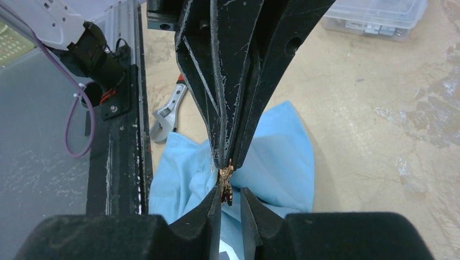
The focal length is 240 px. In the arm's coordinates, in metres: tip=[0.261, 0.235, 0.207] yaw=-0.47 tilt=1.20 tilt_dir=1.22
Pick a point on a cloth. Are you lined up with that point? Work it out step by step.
Cloth: at (283, 170)
Where the gripper would land if it went straight down: (275, 219)
Offset right in the image ~ 0.019 m
Offset up in the image ~ 0.059 m
Image right, in the arm's axes = (cos(yaw), sin(yaw)) = (cos(-0.47), sin(-0.47)) = (0.892, -0.453)
Image up, in the arm's axes = (-sin(yaw), cos(yaw)) = (0.453, 0.892)
Move = offset right * image right + offset up * image up = 0.019 * (0.892, -0.453) + 0.059 * (0.453, 0.892) = (0.044, 0.044) m
Target = tip + move = (0.261, 0.235) + (0.044, 0.044) = (0.305, 0.279) m
Length of the move = sqrt(0.044**2 + 0.044**2) = 0.062 m
Lined up (within 0.02 m)? 0.062 >= 0.02, so no
